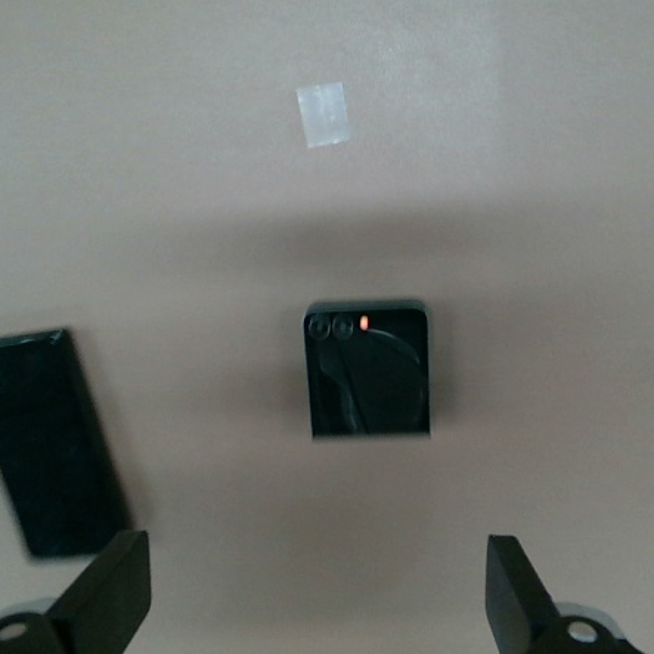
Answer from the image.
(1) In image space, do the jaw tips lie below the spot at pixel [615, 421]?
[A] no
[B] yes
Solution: [B]
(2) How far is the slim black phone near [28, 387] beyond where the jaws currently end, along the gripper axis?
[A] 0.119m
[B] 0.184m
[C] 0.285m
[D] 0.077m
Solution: [B]
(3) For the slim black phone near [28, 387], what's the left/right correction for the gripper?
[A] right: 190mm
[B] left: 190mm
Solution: [B]
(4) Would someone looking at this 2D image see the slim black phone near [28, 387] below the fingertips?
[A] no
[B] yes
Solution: [A]
